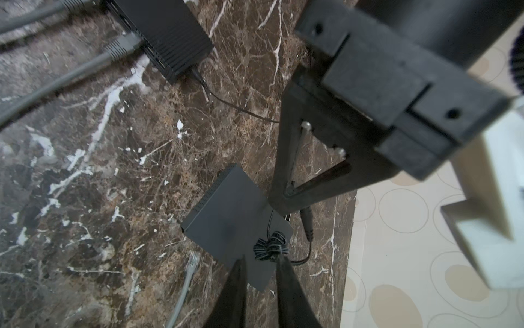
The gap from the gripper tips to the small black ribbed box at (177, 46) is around 8.7in.
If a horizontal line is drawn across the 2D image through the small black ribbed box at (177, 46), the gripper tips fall below it.
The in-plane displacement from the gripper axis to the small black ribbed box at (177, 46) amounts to 3.5in to the left and 4.1in up.
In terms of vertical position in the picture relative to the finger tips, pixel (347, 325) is further down.
